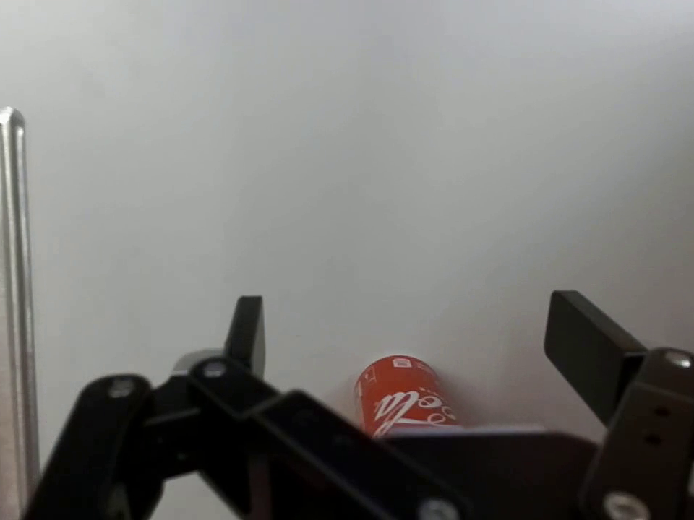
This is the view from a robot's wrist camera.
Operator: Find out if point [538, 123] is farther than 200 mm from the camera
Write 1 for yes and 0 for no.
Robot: 1
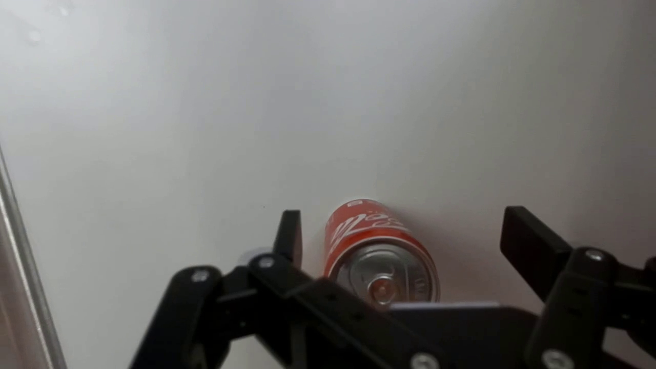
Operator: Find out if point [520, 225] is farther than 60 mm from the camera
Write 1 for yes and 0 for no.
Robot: 1
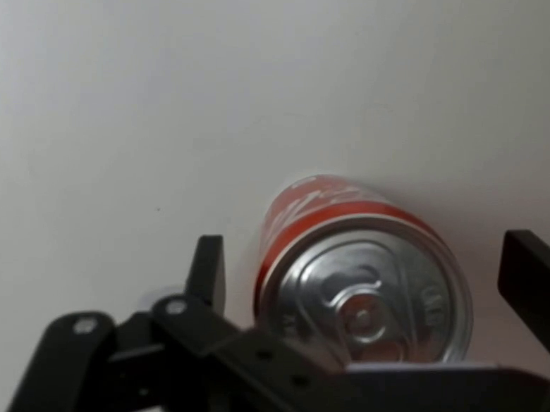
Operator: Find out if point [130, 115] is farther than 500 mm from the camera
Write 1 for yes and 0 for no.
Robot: 0
